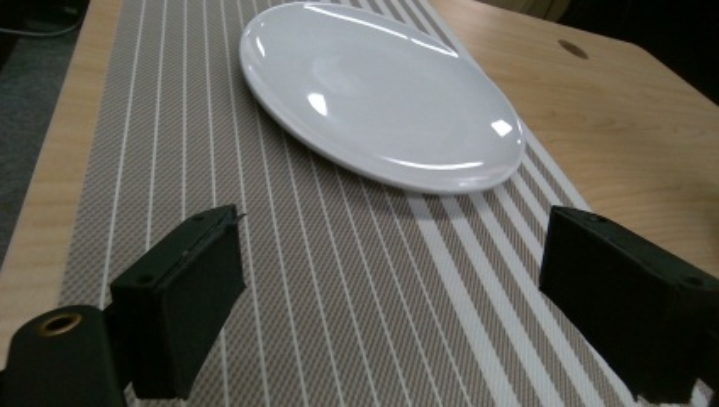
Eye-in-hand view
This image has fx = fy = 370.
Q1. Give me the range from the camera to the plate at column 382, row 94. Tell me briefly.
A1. Somewhere near 265 mm.

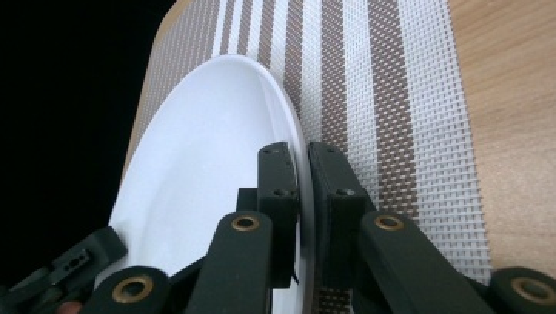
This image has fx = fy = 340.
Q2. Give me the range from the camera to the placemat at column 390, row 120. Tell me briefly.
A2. Somewhere near 98 mm.

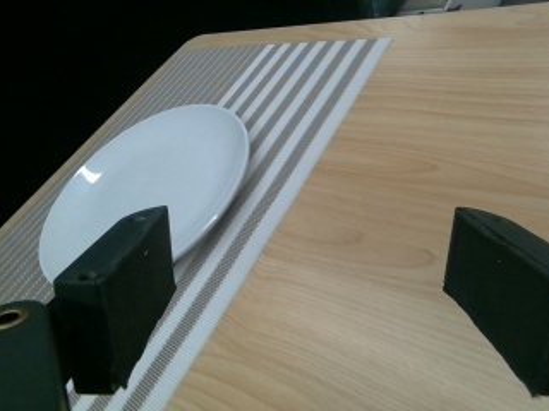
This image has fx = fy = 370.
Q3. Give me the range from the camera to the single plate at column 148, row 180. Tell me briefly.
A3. Somewhere near 347 mm.

